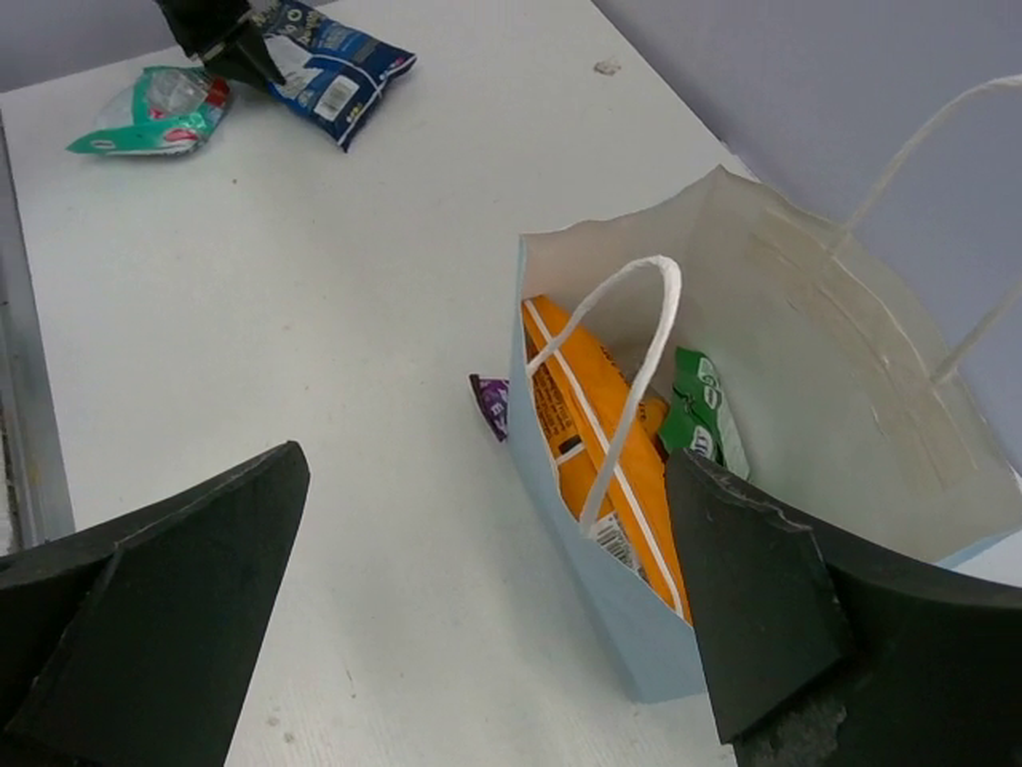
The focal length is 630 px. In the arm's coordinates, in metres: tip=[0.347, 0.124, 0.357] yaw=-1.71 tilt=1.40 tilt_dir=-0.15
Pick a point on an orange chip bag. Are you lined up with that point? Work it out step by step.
Orange chip bag: at (580, 390)
Going straight down, the gripper lands at: (484, 651)
Error right in the picture ≈ 0.043 m
Error up in the picture ≈ 0.088 m
Picture right, in the arm's axes = (cos(yaw), sin(yaw)) = (cos(-1.71), sin(-1.71)) = (-0.139, -0.990)
Picture up, in the arm's axes = (-sin(yaw), cos(yaw)) = (0.990, -0.139)
Move = error right × picture right + error up × picture up = 0.043 × (-0.139, -0.990) + 0.088 × (0.990, -0.139) = (0.081, -0.055) m
Target = tip + move = (0.347, 0.124) + (0.081, -0.055) = (0.428, 0.069) m
Length of the move = √(0.081² + (-0.055)²) = 0.098 m
Lined up (within 0.02 m)? 0.098 ≥ 0.02, so no
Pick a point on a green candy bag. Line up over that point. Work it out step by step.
Green candy bag: at (700, 422)
Going straight down, the gripper lands at: (484, 651)
Error right in the picture ≈ 0.118 m
Error up in the picture ≈ 0.099 m
Picture right, in the arm's axes = (cos(yaw), sin(yaw)) = (cos(-1.71), sin(-1.71)) = (-0.139, -0.990)
Picture up, in the arm's axes = (-sin(yaw), cos(yaw)) = (0.990, -0.139)
Move = error right × picture right + error up × picture up = 0.118 × (-0.139, -0.990) + 0.099 × (0.990, -0.139) = (0.082, -0.131) m
Target = tip + move = (0.347, 0.124) + (0.082, -0.131) = (0.429, -0.007) m
Length of the move = √(0.082² + (-0.131)²) = 0.155 m
Lined up before the move (within 0.02 m)? 0.155 ≥ 0.02, so no
